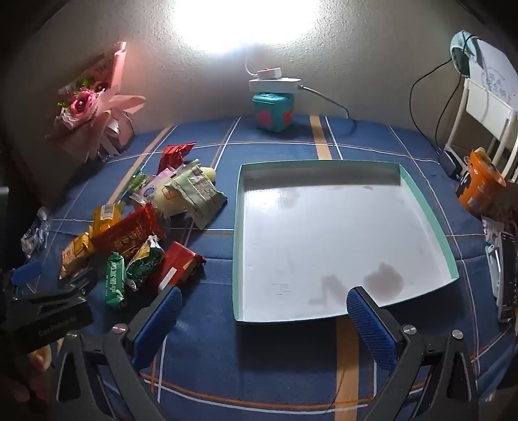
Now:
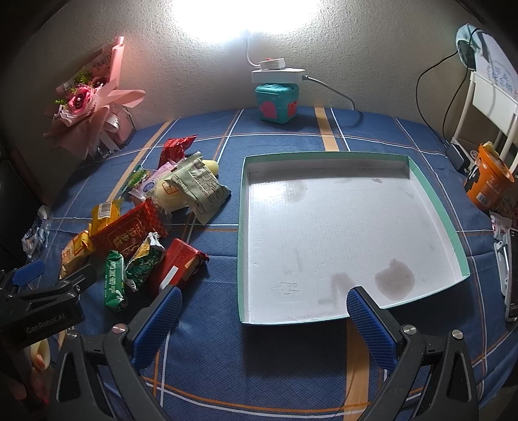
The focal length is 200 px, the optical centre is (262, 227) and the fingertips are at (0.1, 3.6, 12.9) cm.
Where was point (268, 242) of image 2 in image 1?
[262, 246]
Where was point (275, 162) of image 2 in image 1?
[269, 170]
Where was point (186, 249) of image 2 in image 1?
[185, 251]
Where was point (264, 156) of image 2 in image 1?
[259, 164]
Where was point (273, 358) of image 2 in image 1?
[265, 355]
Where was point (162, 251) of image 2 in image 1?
[161, 253]
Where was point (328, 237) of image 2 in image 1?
[319, 242]
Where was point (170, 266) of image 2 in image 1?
[169, 267]
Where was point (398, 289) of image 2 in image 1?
[386, 291]
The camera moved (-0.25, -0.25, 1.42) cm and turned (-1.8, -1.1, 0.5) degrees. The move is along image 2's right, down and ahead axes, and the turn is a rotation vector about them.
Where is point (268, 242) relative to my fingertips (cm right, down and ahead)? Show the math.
Match in image 1: (262, 246)
Lens distortion: small
Without the rotation = (262, 246) rotated by (1.8, 1.1, -0.5) degrees = (266, 240)
Disparity in x = 266 - 268 = -2 px, too small to triangulate
Estimated depth ≈ 23.8 cm
Right of the camera = (x - centre x) · depth / focal length = (268 - 262) · 23.8 / 200 = 0.7 cm
Down from the camera = (y - centre y) · depth / focal length = (242 - 227) · 23.8 / 200 = 1.8 cm
Offset = (right, down, depth) - fingertips = (0.7, 1.8, 23.8) - (0.1, 3.6, 12.9) = (0.6, -1.8, 10.9) cm
If I closed now, would that point be between the fingertips? no
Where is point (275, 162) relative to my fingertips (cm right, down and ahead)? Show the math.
Match in image 1: (269, 170)
Lens distortion: small
Without the rotation = (269, 170) rotated by (1.8, 1.1, -0.5) degrees = (272, 163)
Disparity in x = 272 - 275 = -3 px, too small to triangulate
Estimated depth ≈ 29.5 cm
Right of the camera ≈ 1.9 cm
Down from the camera ≈ -10.0 cm
Offset = (right, down, depth) - fingertips = (1.9, -10.0, 29.5) - (0.1, 3.6, 12.9) = (1.8, -13.6, 16.6) cm
If I closed now, would that point be between the fingertips? no
